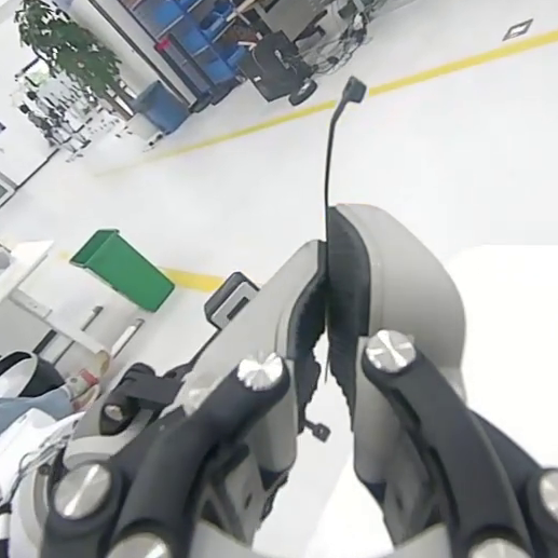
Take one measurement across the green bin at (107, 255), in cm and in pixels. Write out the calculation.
Physical size ≈ 48.6 cm
Edge pixels: (87, 242), (169, 294)
Size in pixels = √((169 − 87)² + (294 − 242)²) = 97 px
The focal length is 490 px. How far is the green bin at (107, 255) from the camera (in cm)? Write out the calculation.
Depth = focal length × physical size / size in pixels = 490 × 48.6 / 97 = 245.5 cm
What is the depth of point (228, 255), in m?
2.532
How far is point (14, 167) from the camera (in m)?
6.179
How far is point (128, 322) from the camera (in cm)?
266.0
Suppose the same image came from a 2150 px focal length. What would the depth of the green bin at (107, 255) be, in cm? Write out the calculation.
Depth = focal length × physical size / size in pixels = 2150 × 48.6 / 97 = 1077.2 cm
